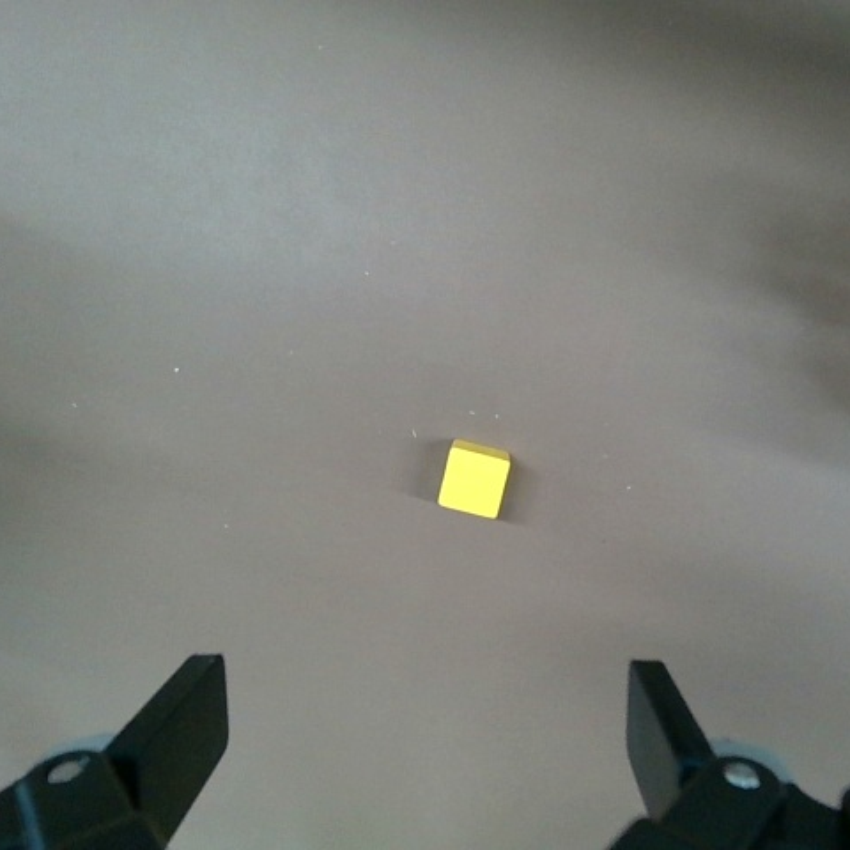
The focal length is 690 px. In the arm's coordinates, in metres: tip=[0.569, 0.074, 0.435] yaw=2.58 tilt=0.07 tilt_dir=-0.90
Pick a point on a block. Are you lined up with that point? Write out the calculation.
Block: pixel (477, 480)
Spot straight below the gripper: (493, 456)
Offset right in the picture ~ -0.014 m
Offset up in the picture ~ -0.019 m
Picture right, in the arm's axes = (cos(yaw), sin(yaw)) = (cos(2.58), sin(2.58)) = (-0.846, 0.533)
Picture up, in the arm's axes = (-sin(yaw), cos(yaw)) = (-0.533, -0.846)
Move = offset right * picture right + offset up * picture up = -0.014 * (-0.846, 0.533) + (-0.019) * (-0.533, -0.846) = (0.022, 0.009) m
Target = tip + move = (0.569, 0.074) + (0.022, 0.009) = (0.591, 0.083) m
Distance to move = sqrt(0.022**2 + 0.009**2) = 0.024 m
Lined up (within 0.02 m)? 0.024 >= 0.02, so no
